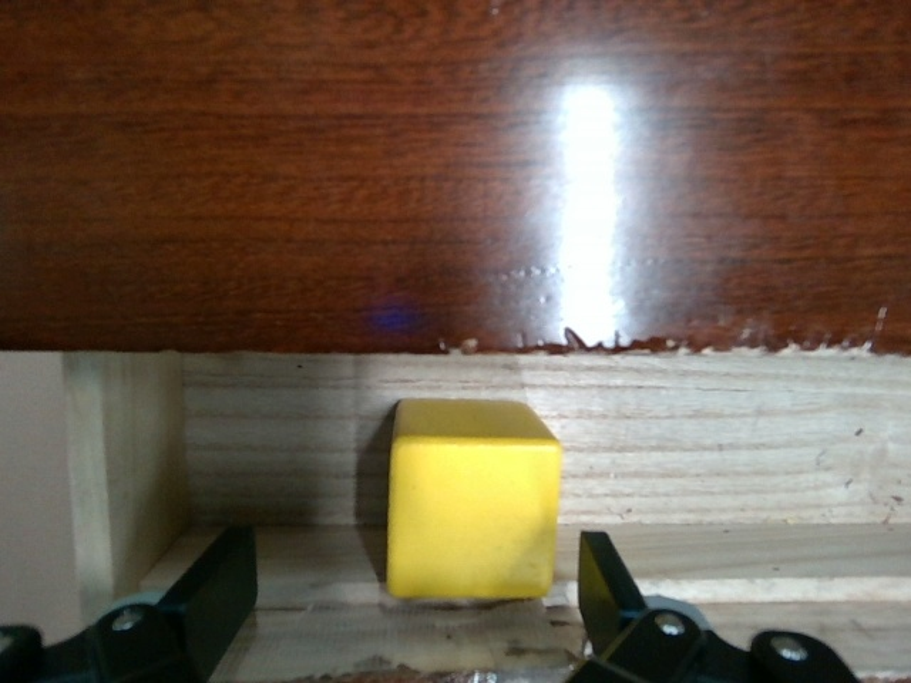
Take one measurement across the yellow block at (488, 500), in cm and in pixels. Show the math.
Actual span ≈ 4.8 cm
Edges: (390, 496), (557, 503)
Apparent span = √((557 − 390)² + (503 − 496)²) = 167 px
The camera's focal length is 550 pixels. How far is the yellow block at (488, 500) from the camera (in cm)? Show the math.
Distance = focal length × actual span ÷ apparent span = 550 × 4.8 ÷ 167 = 15.8 cm
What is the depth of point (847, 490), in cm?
22.3
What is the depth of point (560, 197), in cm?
11.2
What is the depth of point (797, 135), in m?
0.114
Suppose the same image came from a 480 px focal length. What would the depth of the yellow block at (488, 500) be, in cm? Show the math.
Distance = focal length × actual span ÷ apparent span = 480 × 4.8 ÷ 167 = 13.8 cm
